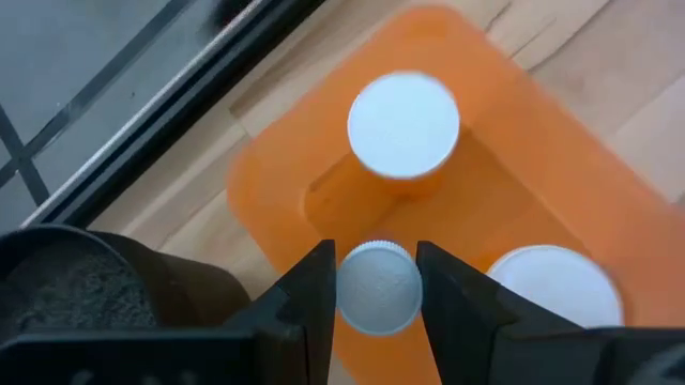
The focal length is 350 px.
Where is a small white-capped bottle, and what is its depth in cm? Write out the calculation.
Location: (377, 288)
Edges: (379, 241), (379, 335)
Span in pixels = 335 - 241 = 94 px
Physical span ≈ 2.7 cm
Distance from the camera = focal length * physical span / span in pixels = 350 * 2.7 / 94 = 10.1 cm
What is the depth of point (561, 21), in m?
0.196
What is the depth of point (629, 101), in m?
0.182
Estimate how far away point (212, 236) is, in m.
0.224
